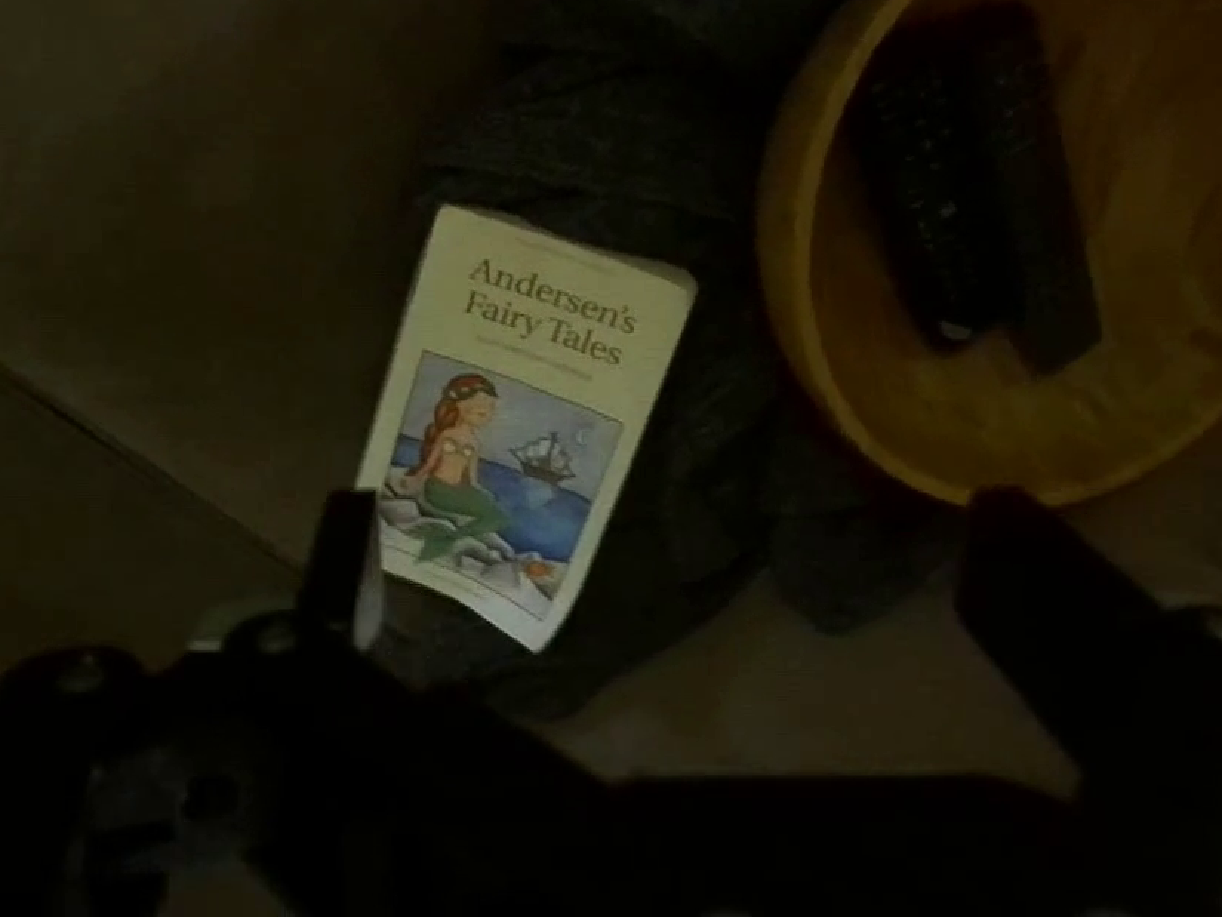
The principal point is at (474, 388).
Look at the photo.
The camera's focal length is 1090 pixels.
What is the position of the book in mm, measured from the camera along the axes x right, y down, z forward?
(34, -32, 518)
